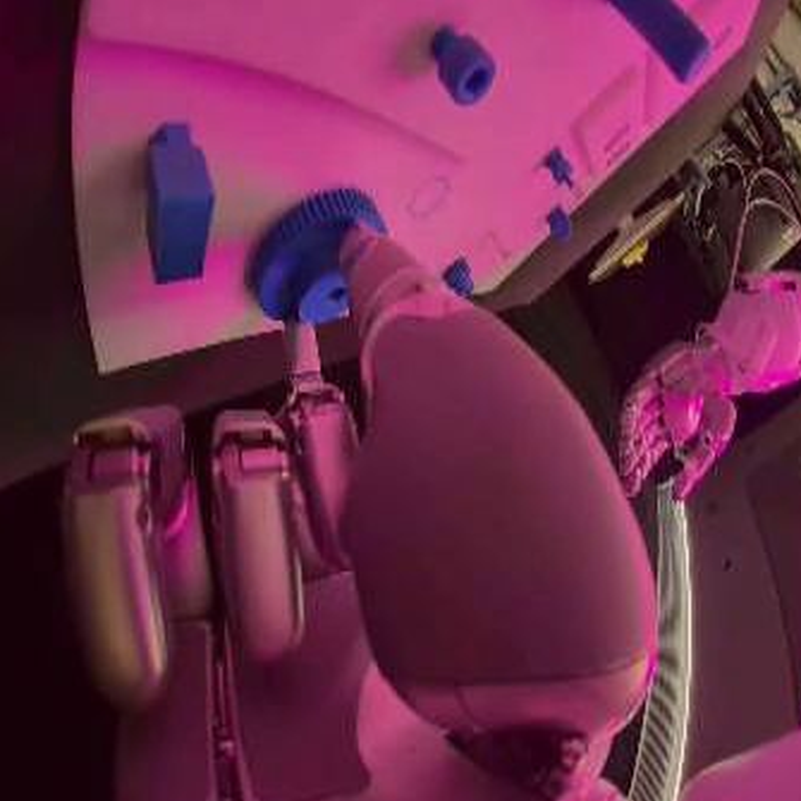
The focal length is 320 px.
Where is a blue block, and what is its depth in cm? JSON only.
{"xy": [180, 190], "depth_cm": 5.3}
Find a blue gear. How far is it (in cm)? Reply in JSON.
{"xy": [295, 271], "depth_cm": 12.0}
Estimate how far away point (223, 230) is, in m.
0.10
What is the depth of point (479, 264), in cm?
28.2
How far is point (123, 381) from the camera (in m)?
0.13
